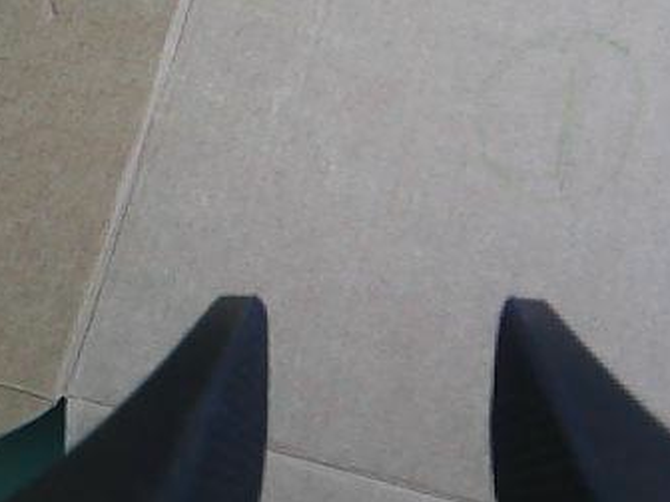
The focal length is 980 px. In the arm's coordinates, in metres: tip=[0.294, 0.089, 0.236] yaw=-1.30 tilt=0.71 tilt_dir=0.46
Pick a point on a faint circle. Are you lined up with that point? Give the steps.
Faint circle: at (561, 114)
Going straight down, the gripper lands at: (458, 416)
Gap right in the image ~ 0.032 m
Gap up in the image ~ 0.086 m
Image right, in the arm's axes = (cos(yaw), sin(yaw)) = (cos(-1.30), sin(-1.30)) = (0.267, -0.964)
Image up, in the arm's axes = (-sin(yaw), cos(yaw)) = (0.964, 0.267)
Move = gap right * image right + gap up * image up = 0.032 * (0.267, -0.964) + 0.086 * (0.964, 0.267) = (0.091, -0.008) m
Goal = tip + move = (0.294, 0.089) + (0.091, -0.008) = (0.385, 0.081) m
Distance to move = sqrt(0.091**2 + (-0.008)**2) = 0.091 m
Lined up (within 0.02 m)? 0.091 >= 0.02, so no
